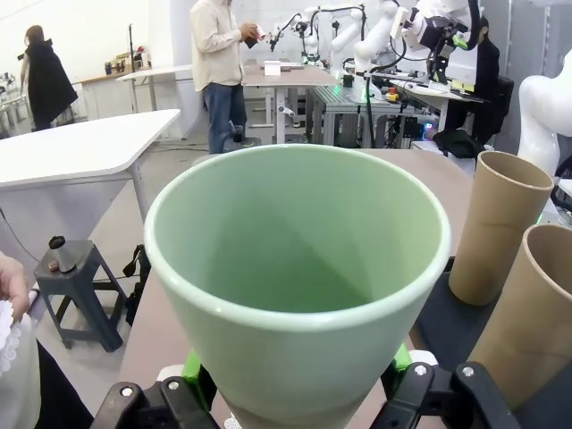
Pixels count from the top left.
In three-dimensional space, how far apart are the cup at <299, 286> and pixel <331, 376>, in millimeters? 72 mm
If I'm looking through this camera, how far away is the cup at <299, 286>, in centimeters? 13.7 cm
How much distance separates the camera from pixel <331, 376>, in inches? 2.6 in
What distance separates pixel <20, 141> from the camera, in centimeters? 104.1 cm
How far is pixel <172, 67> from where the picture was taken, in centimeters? 297.4 cm
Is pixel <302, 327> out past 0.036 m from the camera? Yes
